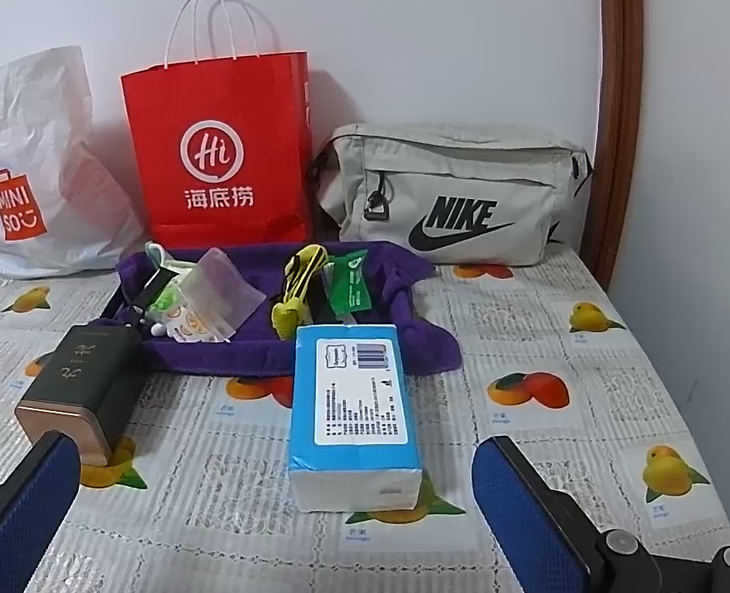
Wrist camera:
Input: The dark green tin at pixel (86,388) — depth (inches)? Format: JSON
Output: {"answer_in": 13.0}
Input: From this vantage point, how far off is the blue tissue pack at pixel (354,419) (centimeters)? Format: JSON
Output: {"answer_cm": 32.9}
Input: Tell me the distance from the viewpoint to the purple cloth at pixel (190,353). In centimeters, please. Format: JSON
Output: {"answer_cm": 42.5}
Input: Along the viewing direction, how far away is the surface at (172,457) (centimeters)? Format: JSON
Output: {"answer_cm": 35.6}
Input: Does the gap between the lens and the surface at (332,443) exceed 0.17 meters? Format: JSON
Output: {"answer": true}
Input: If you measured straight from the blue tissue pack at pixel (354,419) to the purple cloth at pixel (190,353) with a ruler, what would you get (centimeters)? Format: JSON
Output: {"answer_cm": 18.7}
